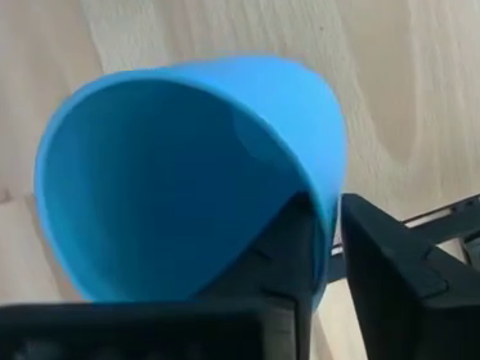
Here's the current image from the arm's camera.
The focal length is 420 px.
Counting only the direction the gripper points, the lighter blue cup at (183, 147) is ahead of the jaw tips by 4cm.
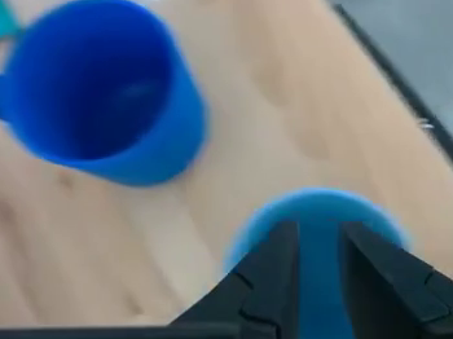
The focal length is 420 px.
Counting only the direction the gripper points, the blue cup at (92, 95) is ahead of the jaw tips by 16cm.
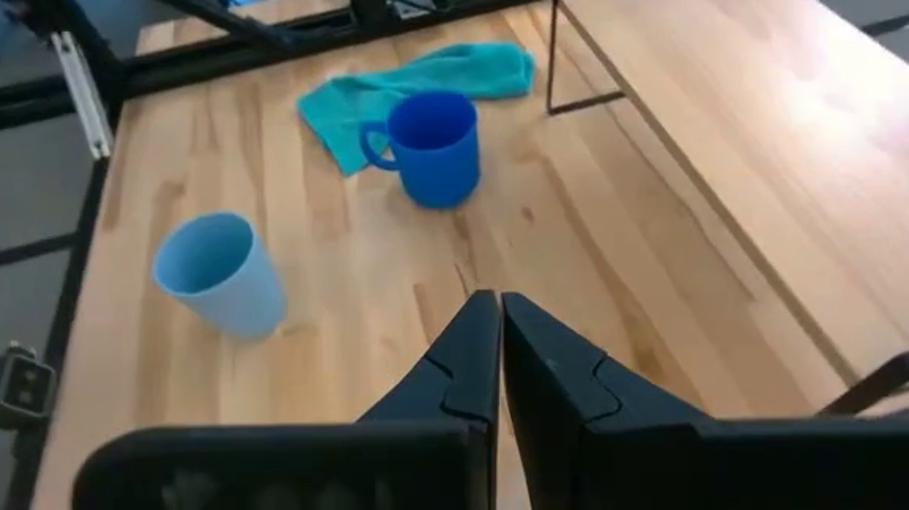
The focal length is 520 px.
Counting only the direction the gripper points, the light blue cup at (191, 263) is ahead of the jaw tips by 28cm.
